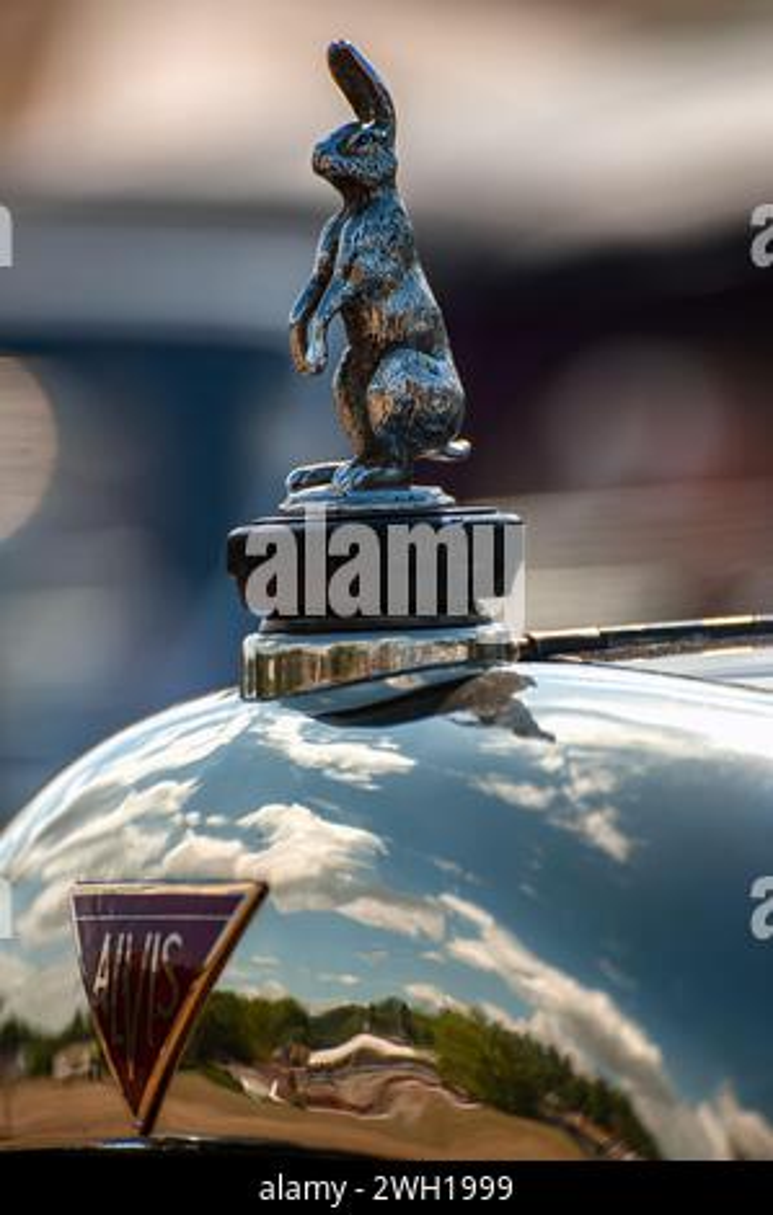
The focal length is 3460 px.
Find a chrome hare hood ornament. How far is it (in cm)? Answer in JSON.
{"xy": [376, 306], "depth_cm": 88.6}
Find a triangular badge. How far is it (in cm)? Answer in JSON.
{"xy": [153, 970], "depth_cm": 79.4}
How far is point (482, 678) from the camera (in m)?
0.837
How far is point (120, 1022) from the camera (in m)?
0.799
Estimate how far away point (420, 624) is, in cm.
84.5
